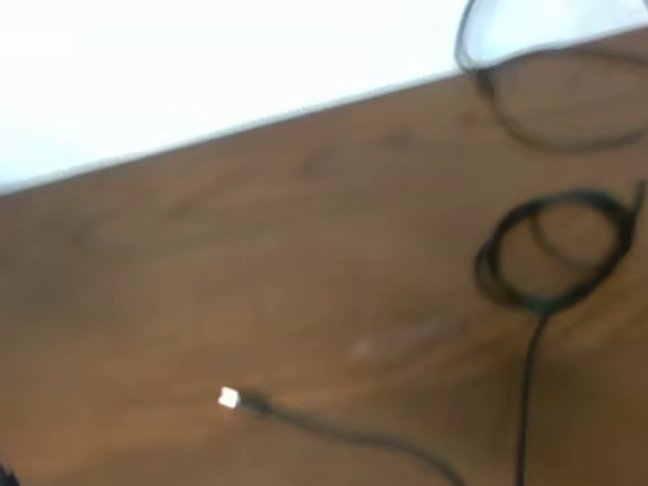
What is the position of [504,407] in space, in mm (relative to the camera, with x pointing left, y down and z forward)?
(-126, 116, 441)

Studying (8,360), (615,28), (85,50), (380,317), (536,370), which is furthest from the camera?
(615,28)

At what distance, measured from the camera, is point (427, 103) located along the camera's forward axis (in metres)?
0.67

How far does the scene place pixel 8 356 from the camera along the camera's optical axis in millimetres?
563

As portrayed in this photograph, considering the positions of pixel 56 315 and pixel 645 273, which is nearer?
pixel 645 273

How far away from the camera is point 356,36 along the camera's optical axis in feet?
2.15

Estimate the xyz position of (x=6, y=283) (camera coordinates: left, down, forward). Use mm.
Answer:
(309, 40, 623)

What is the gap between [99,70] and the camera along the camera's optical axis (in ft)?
2.11

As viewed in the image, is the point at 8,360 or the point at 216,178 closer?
the point at 8,360

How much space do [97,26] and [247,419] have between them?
0.39 metres

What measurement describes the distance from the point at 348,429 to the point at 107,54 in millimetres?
431

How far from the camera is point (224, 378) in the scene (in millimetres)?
504

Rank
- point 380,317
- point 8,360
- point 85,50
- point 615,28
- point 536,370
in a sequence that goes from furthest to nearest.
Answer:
1. point 615,28
2. point 85,50
3. point 8,360
4. point 380,317
5. point 536,370

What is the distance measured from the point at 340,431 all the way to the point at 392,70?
1.312ft

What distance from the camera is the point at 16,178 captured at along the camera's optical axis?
729mm

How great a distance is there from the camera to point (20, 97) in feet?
2.15

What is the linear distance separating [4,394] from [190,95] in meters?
0.34

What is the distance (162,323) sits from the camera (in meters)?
0.55

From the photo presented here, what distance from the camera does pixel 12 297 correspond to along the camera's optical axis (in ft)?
2.00

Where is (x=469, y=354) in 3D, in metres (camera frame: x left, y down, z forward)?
(-0.108, 0.084, 0.473)

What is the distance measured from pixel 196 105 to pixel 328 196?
0.19 meters

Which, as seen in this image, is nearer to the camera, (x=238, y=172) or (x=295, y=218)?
(x=295, y=218)
